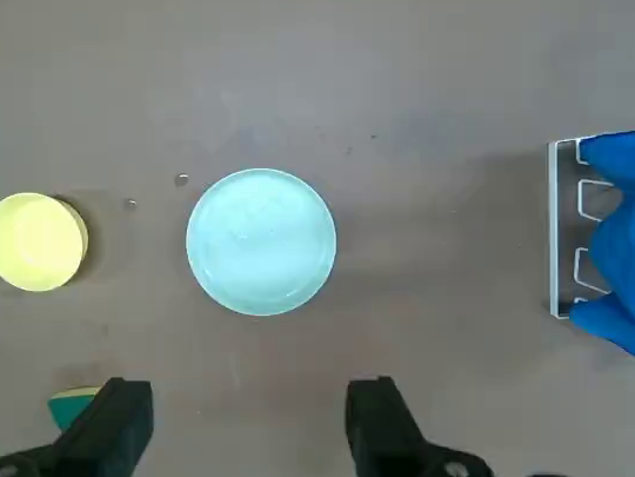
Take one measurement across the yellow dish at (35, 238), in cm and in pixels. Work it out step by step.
Physical size ≈ 11.5 cm
Edge pixels: (11, 284), (54, 199)
Apparent size = √((54 - 11)² + (284 - 199)²) = 95 px
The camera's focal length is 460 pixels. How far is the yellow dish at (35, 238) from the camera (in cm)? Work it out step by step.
Distance from the camera = focal length × physical size / apparent size = 460 × 11.5 / 95 = 55.7 cm
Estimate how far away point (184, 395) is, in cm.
61.9
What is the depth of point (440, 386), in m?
0.613
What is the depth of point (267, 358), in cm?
60.7
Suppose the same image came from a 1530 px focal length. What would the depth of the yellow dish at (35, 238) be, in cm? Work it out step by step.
Distance from the camera = focal length × physical size / apparent size = 1530 × 11.5 / 95 = 185.2 cm
